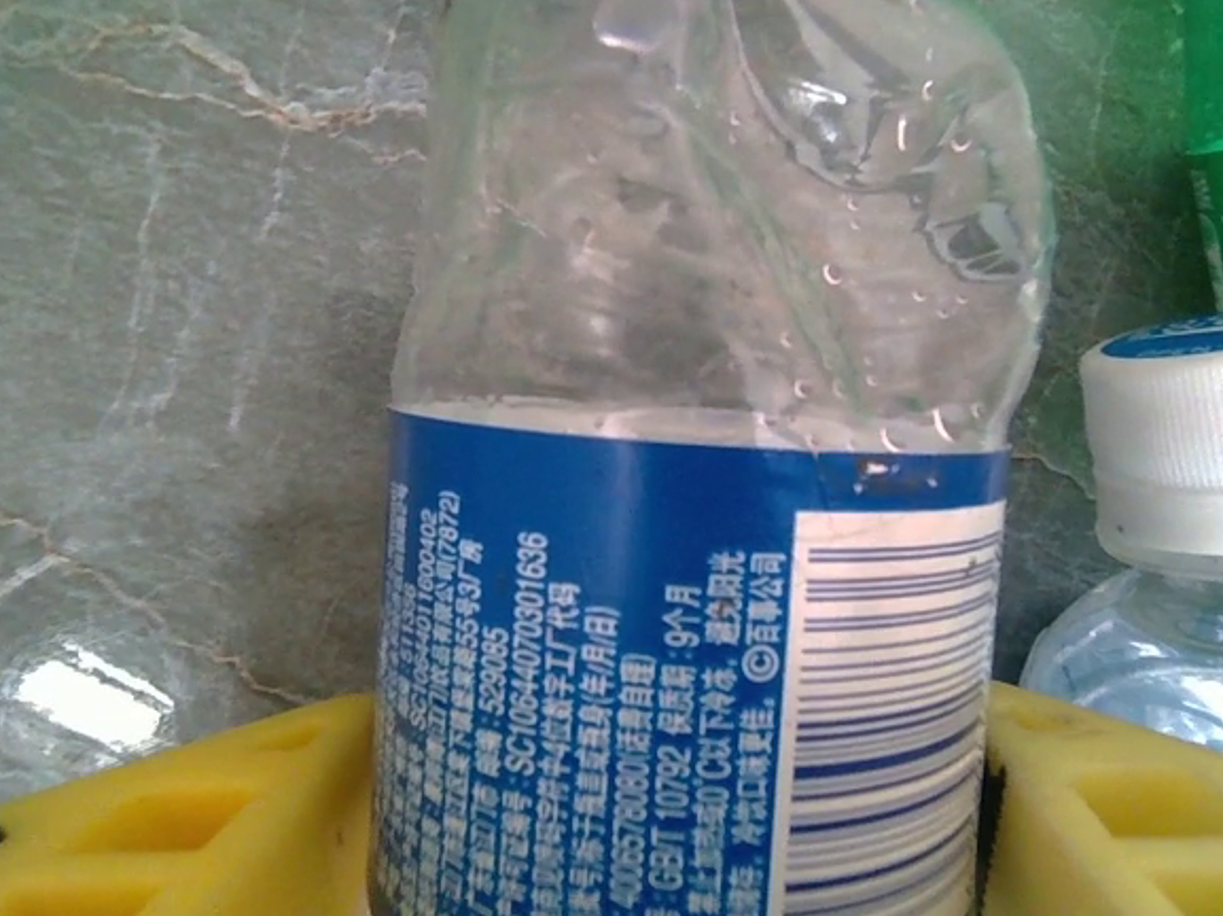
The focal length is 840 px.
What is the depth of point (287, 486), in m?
0.099
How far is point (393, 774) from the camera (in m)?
0.067
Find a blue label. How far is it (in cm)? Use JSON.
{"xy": [683, 675], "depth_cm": 5.7}
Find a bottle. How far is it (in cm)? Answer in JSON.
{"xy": [721, 342], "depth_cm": 6.5}
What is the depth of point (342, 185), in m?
0.098
